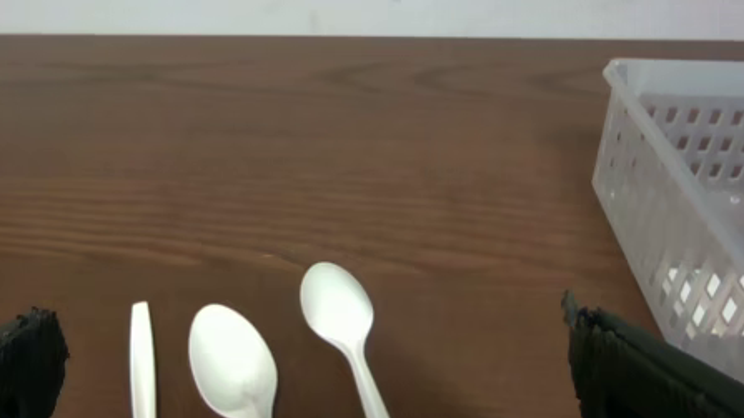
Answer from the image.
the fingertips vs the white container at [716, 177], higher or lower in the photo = Lower
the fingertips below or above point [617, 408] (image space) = Above
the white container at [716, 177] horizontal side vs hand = Right
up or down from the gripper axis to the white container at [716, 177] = Down
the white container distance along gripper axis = 0.240 metres
